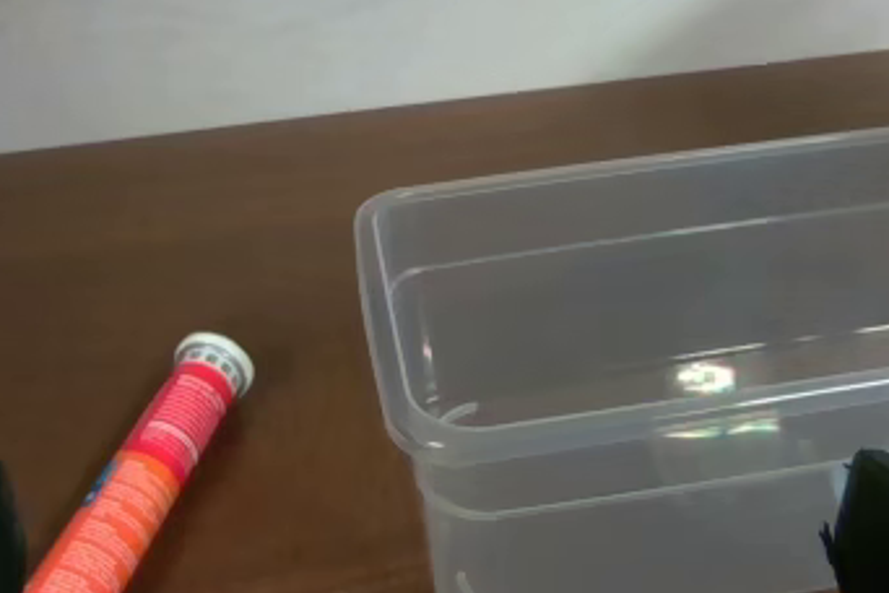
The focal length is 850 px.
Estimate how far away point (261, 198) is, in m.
0.525
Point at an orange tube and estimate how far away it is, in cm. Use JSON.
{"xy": [136, 487], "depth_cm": 29.4}
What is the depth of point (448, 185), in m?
0.314
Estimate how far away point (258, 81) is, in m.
0.617
